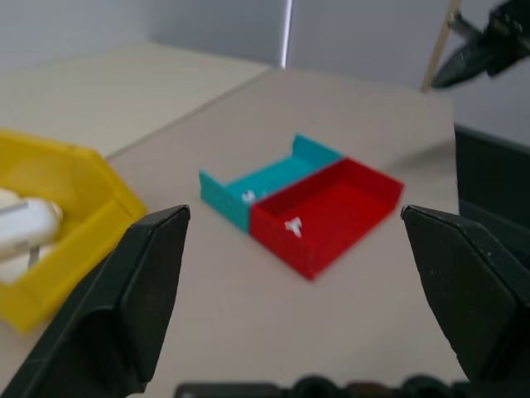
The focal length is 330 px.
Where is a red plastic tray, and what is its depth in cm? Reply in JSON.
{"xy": [346, 198], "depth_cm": 33.6}
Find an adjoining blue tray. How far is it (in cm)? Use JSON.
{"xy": [233, 199], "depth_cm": 27.3}
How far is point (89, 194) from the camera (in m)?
0.24
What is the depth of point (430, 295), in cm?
8.7
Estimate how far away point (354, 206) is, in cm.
32.6
